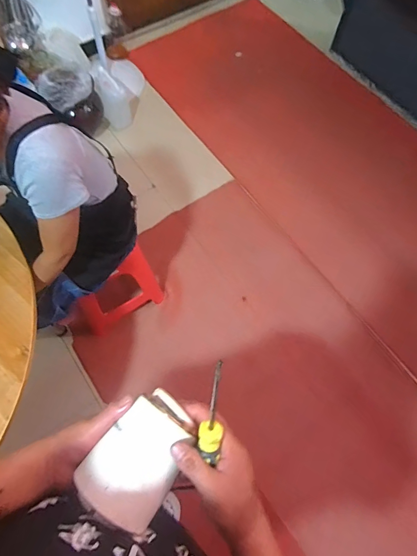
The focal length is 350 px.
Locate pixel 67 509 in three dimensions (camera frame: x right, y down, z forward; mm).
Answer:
(-151, 247, 374)

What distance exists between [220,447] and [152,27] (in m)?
2.719

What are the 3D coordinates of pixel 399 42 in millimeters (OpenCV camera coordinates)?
(1147, -1412, 2108)

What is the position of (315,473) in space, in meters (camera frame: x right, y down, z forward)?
(0.487, 0.891, 1.597)

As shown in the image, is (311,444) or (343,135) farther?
(343,135)

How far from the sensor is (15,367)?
807 millimetres

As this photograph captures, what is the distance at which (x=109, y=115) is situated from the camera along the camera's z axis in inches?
75.13

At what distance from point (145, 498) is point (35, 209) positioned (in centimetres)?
62.9

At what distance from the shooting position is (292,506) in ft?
5.237

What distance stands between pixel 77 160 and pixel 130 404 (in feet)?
1.885

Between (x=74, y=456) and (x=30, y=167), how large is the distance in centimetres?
55.0

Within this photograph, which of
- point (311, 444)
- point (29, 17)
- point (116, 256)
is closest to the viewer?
point (116, 256)

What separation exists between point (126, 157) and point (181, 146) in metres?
0.309

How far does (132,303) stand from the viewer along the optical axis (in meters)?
1.477

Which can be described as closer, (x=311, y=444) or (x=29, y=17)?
(x=311, y=444)

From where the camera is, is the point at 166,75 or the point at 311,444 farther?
the point at 166,75

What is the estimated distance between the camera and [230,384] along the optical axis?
1.660 meters

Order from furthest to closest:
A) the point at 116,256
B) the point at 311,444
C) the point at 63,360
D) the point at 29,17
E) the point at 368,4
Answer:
the point at 368,4 → the point at 29,17 → the point at 311,444 → the point at 63,360 → the point at 116,256

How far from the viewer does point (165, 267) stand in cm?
172.1

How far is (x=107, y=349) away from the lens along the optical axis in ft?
4.803

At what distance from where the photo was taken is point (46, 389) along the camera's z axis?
1.387 meters

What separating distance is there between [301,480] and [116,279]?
1262 mm

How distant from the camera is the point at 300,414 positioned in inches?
64.45
